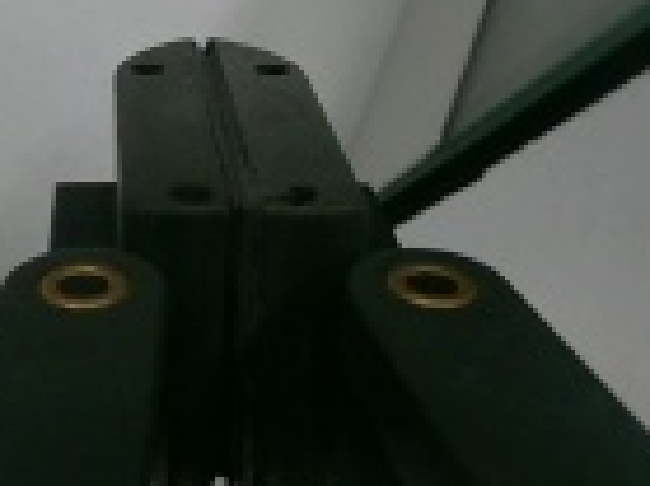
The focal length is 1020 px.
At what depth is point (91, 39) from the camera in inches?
5.53

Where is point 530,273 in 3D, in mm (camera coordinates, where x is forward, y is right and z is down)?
(141, 26, 4)

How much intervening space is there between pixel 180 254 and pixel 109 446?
23mm

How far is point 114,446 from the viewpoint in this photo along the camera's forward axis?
60 mm

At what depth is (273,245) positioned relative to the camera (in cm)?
7.9

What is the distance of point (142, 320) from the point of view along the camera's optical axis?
70 millimetres

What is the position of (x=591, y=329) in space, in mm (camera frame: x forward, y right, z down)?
(140, 33, 11)

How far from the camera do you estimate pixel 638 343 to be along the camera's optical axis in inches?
5.53

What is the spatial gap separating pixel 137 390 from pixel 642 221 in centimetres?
10.2

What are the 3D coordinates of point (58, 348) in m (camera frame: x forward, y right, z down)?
(0.067, -0.018, 0.007)

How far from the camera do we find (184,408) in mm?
84

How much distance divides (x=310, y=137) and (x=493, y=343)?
2.7cm

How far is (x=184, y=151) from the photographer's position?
0.088m

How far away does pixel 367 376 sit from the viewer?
74 mm

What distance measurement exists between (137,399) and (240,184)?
2.5 cm

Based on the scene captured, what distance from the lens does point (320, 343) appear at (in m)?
0.083
